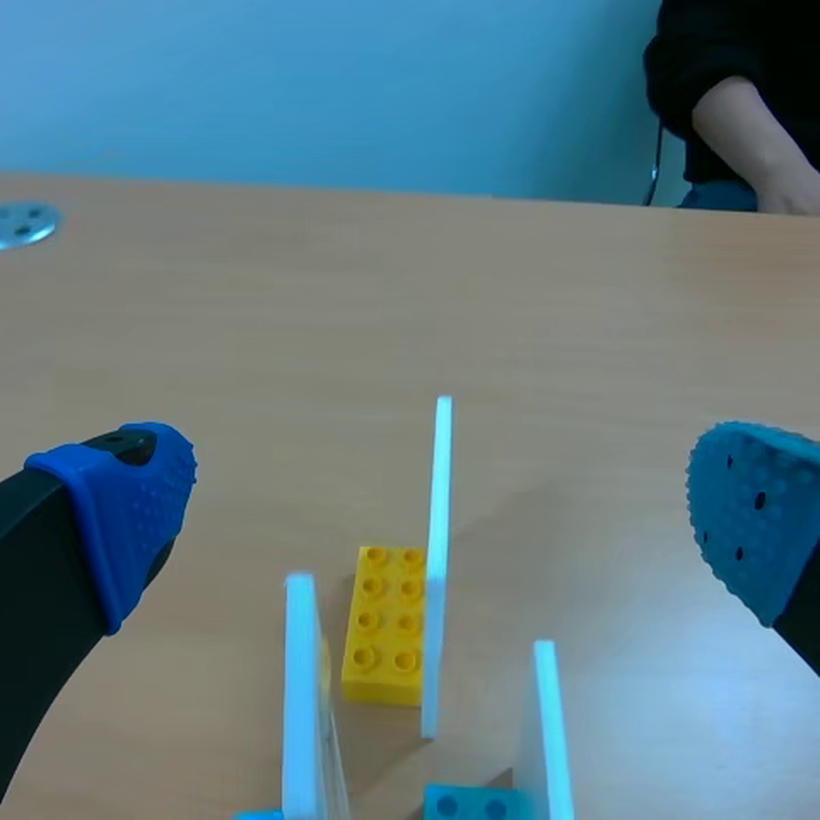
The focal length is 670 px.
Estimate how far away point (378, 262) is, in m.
0.505
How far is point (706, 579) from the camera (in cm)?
31.2
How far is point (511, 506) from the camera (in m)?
0.341
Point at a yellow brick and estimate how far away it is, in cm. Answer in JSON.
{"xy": [385, 639], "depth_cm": 26.5}
